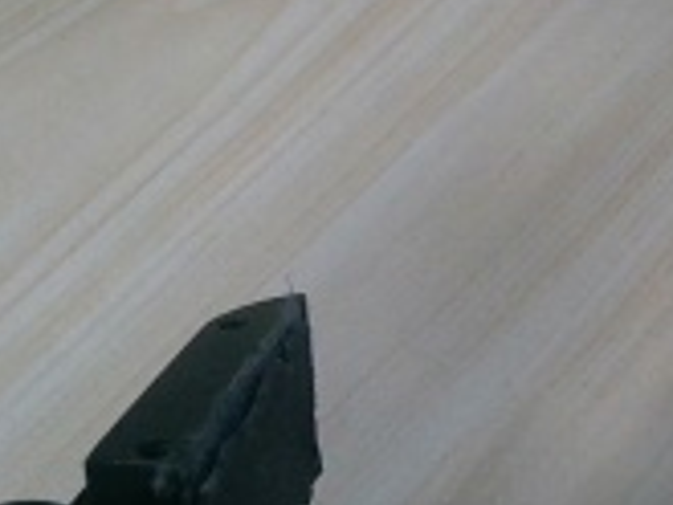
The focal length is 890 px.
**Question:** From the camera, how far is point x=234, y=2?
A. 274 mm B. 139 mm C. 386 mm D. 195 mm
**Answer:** D

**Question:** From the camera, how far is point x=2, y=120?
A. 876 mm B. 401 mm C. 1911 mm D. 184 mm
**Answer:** D

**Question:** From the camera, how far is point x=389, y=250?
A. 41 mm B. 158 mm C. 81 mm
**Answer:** B

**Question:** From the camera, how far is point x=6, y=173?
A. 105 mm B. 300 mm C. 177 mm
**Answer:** C

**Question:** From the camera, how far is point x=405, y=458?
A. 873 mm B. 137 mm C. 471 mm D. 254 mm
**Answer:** B

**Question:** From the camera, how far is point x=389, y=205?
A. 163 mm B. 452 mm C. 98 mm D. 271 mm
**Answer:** A

